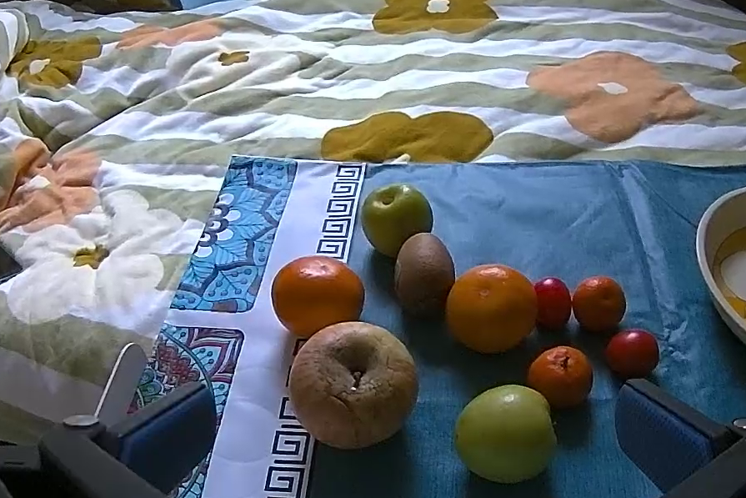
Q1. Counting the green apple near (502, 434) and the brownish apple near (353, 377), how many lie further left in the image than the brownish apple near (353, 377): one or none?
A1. None

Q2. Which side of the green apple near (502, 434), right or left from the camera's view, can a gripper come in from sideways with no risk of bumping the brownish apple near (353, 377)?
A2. Right

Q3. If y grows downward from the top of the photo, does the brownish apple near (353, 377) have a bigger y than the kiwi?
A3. Yes

